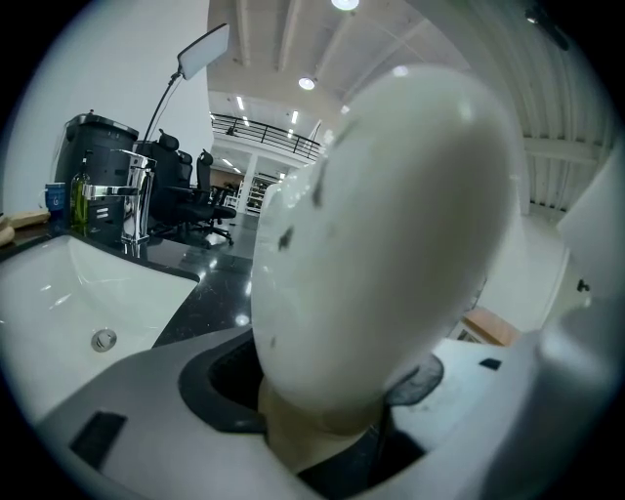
> How far does pixel (203, 287) lie from the point of view of this shot in m?
0.19 m.
> How far is pixel (208, 144) from where the picture was taken in m?
2.79 m.
> Give me the depth of pixel (191, 323). (in m)
0.13 m.
> How far back from the lens is pixel (212, 222) in m?
1.78 m.
> Find the distance between pixel (288, 145) and pixel (212, 222). (in m)
5.03 m.
> I want to know how far pixel (294, 140) is from the camera. (in m)
5.11 m.
